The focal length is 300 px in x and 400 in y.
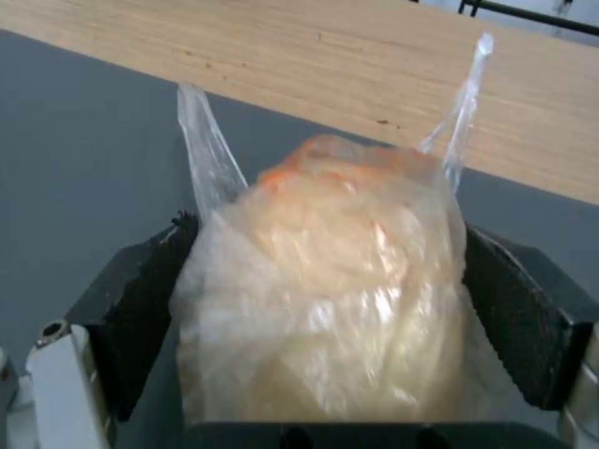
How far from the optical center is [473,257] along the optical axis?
0.351ft

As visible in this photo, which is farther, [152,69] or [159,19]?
[159,19]

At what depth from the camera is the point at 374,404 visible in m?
0.08

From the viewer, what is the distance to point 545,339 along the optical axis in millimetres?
78

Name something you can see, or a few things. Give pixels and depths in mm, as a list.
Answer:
- wrapped ball (324, 287): 84 mm

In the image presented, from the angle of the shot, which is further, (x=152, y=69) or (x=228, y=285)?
(x=152, y=69)

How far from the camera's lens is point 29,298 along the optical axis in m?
0.11

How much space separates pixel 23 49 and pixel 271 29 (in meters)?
0.17

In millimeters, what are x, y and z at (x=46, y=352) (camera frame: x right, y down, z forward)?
(-54, 21, 64)

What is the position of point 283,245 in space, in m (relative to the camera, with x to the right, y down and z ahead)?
(-0.005, 0.005, 0.090)

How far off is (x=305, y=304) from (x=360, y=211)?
0.087 ft

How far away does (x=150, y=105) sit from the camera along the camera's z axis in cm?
17.5

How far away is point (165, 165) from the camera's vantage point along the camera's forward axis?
0.15m

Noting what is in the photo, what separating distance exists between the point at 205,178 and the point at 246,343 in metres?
0.08

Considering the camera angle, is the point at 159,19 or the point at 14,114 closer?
the point at 14,114

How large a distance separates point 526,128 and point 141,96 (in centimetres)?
25.4

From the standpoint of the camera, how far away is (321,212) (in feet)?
0.30

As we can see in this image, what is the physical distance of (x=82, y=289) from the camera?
0.11m
